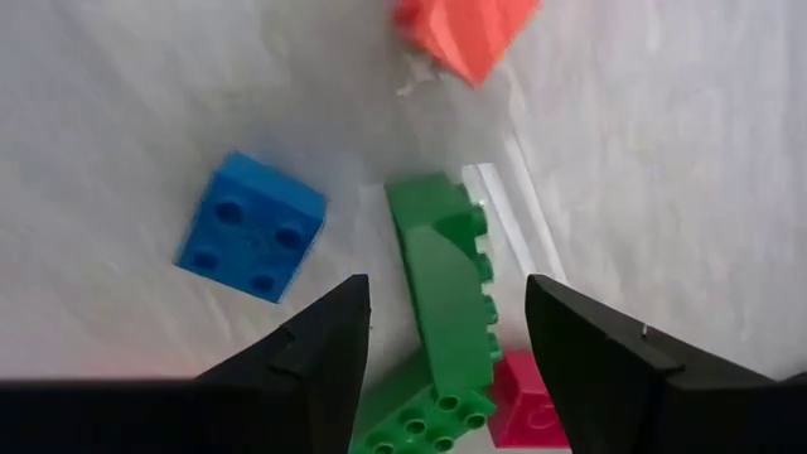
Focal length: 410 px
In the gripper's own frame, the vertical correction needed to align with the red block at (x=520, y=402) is 0.062 m down.
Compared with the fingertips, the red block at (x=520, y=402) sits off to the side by 0.034 m to the right.
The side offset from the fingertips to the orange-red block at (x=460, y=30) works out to 0.002 m to the right.
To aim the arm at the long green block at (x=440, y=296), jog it 0.000 m to the left and 0.004 m down.
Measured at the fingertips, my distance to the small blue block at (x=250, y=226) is 0.057 m.
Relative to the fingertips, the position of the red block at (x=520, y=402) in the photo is lower.
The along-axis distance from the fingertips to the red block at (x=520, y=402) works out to 0.027 m.
